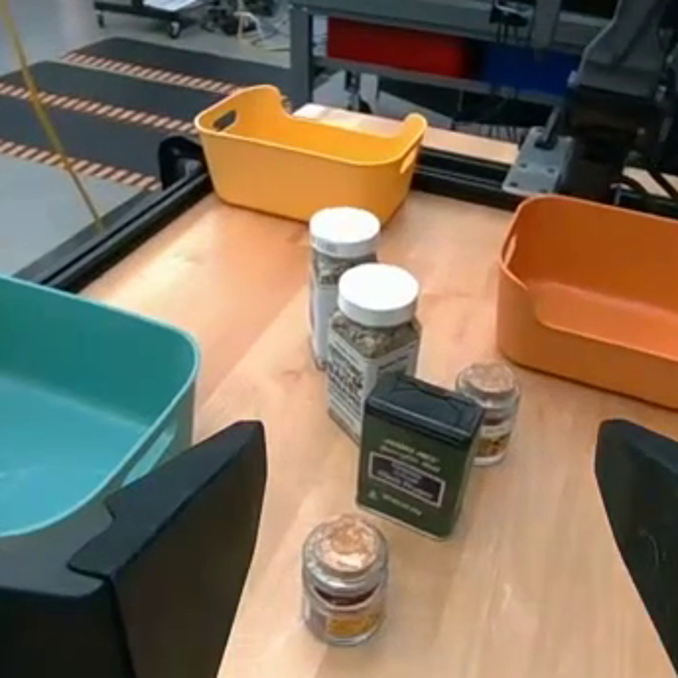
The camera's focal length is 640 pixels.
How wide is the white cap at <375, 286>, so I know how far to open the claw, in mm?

Around 44 mm.

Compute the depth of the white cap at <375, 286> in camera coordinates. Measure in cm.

Around 37.1 cm.

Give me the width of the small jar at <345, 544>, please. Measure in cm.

Around 3.8 cm.

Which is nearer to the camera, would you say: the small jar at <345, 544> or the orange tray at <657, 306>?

The small jar.

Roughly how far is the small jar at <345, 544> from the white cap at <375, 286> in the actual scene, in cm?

Around 15.1 cm.

